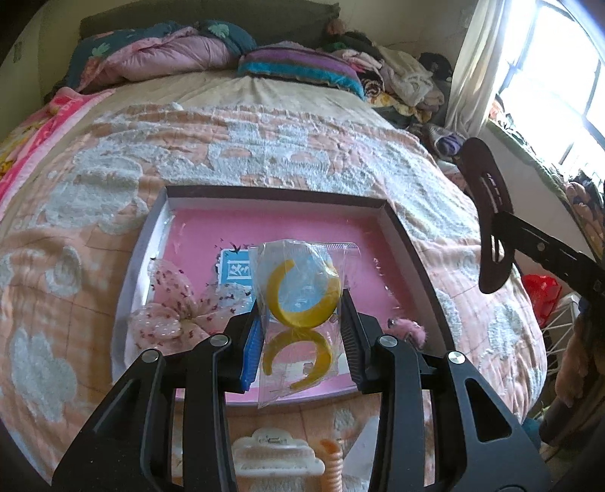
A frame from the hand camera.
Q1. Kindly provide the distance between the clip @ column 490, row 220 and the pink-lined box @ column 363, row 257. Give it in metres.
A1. About 0.18m.

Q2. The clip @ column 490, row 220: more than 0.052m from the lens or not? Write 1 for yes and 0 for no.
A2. 1

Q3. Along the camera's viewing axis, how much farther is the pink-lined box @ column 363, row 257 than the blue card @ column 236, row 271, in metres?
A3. About 0.05m.

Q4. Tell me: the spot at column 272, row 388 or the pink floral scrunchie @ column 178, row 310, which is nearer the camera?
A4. The spot at column 272, row 388.

